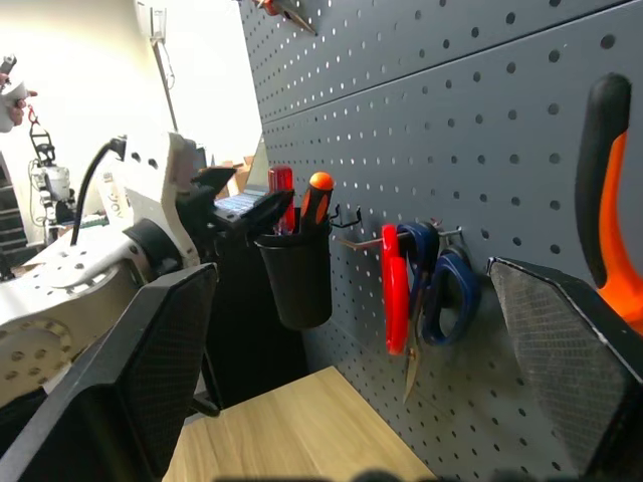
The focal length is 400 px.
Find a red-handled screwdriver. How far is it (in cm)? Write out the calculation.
Location: (315, 203)
Edge pixels: (309, 230), (323, 172)
Apparent size = sqrt((323 - 309)^2 + (230 - 172)^2) = 60 px
Physical size ≈ 5.6 cm
Depth = focal length * physical size / apparent size = 400 * 5.6 / 60 = 37.3 cm
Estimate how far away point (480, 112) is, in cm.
23.0
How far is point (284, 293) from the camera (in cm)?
40.8
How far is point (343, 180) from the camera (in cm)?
42.0
